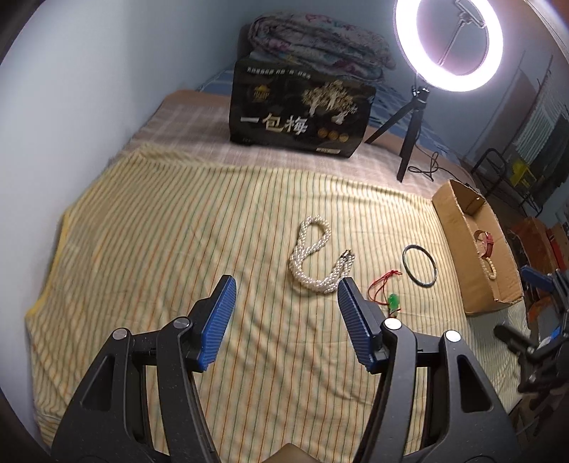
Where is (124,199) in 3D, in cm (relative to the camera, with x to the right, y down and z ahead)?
(-21.3, -3.3, 23.3)

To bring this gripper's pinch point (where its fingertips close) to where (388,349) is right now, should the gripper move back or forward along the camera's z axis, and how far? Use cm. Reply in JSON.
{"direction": "back", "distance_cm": 6.5}

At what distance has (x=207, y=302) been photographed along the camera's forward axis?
0.290 feet

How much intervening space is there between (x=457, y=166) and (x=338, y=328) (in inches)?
29.74

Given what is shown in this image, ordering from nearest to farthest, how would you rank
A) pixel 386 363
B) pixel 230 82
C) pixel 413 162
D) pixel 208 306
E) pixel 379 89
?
pixel 386 363 → pixel 208 306 → pixel 413 162 → pixel 230 82 → pixel 379 89

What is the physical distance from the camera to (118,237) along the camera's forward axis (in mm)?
204

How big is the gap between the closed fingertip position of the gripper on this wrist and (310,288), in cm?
10.3

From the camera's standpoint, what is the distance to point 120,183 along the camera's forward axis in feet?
0.804

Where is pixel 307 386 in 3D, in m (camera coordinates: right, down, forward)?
(0.021, 0.155, 0.168)

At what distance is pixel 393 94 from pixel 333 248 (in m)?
1.309

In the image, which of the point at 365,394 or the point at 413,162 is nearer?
the point at 365,394

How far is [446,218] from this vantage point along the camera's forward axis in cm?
32.7

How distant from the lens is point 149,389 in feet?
0.423

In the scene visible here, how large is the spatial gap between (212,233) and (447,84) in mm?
482

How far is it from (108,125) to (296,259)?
1.191 ft

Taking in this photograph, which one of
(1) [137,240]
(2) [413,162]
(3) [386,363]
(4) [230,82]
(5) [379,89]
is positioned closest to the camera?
(3) [386,363]

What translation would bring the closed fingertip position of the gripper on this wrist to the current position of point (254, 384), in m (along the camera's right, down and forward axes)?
(-0.028, 0.110, 0.030)

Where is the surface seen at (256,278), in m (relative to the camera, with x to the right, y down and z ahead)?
(-0.030, 0.056, 0.223)

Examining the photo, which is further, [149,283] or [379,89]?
[379,89]

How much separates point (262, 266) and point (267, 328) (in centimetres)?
6.7

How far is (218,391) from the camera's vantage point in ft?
0.488

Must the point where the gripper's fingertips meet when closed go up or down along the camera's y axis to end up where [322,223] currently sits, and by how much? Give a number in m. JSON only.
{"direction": "up", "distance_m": 0.037}

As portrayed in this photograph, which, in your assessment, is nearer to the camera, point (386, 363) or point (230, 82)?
point (386, 363)

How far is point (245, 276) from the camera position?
221 millimetres

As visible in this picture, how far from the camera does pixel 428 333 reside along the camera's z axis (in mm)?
216

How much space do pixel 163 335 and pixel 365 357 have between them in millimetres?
75

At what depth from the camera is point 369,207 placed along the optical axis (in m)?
0.323
